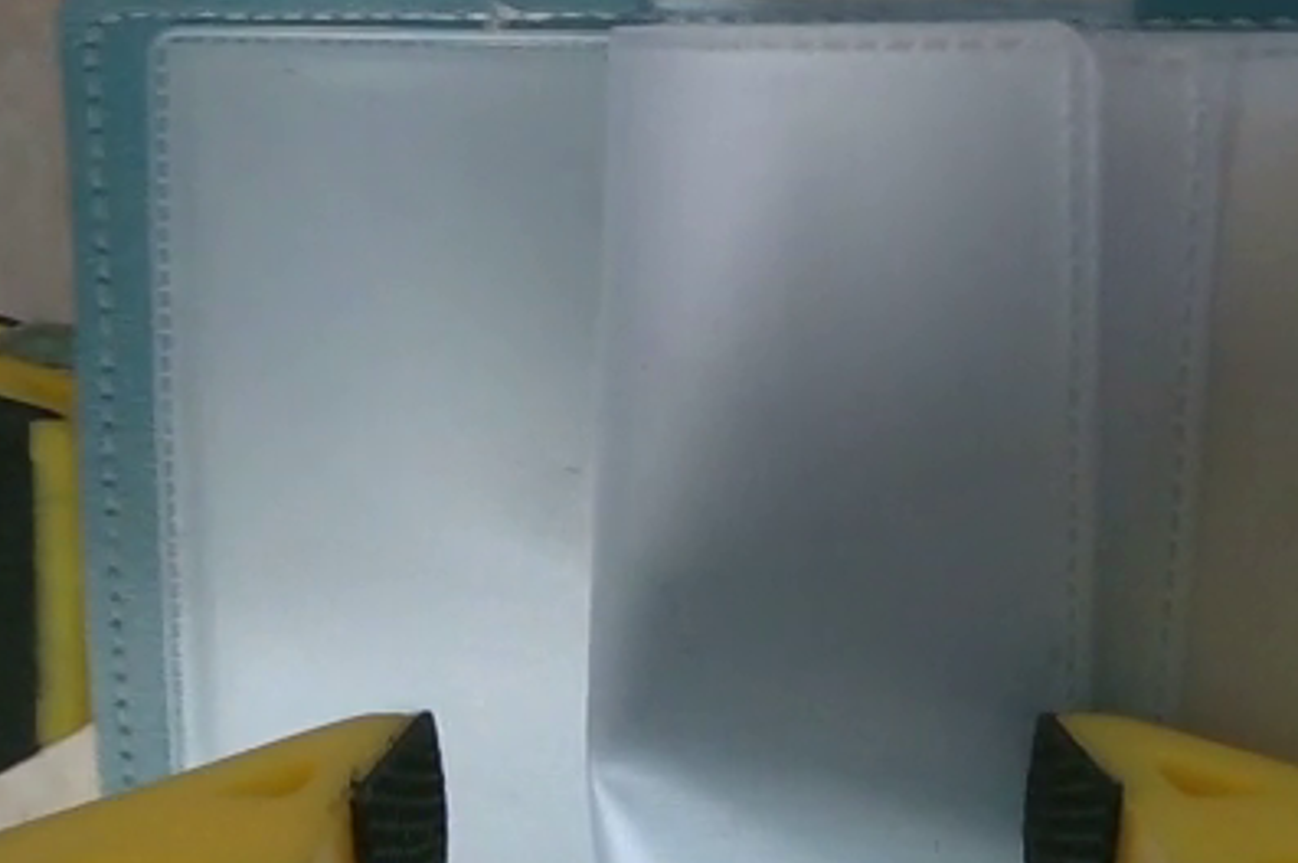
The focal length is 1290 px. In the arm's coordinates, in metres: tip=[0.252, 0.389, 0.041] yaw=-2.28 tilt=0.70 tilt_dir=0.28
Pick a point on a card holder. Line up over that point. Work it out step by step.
Card holder: at (845, 508)
Spot straight below the gripper: (791, 744)
Offset right in the image ≈ 0.004 m
Offset up in the image ≈ 0.019 m
Image right, in the arm's axes = (cos(yaw), sin(yaw)) = (cos(-2.28), sin(-2.28)) = (-0.651, -0.759)
Image up, in the arm's axes = (-sin(yaw), cos(yaw)) = (0.759, -0.651)
Move = offset right × image right + offset up × image up = 0.004 × (-0.651, -0.759) + 0.019 × (0.759, -0.651) = (0.012, -0.015) m
Target = tip + move = (0.252, 0.389) + (0.012, -0.015) = (0.264, 0.374) m
Distance to move = √(0.012² + (-0.015)²) = 0.019 m
Lined up before the move (within 0.02 m)? 0.019 < 0.02, so yes
